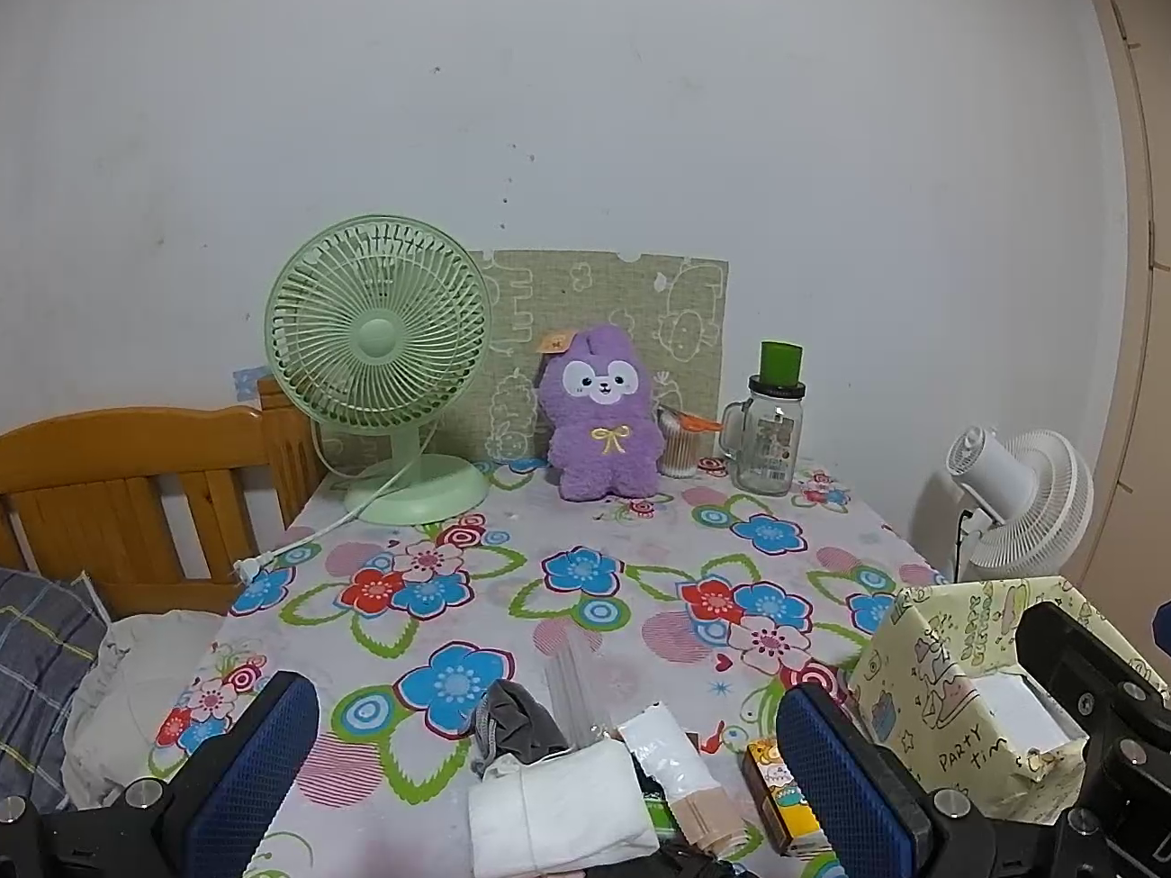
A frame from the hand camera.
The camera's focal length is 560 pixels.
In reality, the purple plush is 12.0 centimeters wide.
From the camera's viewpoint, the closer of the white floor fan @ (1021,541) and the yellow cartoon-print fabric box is the yellow cartoon-print fabric box.
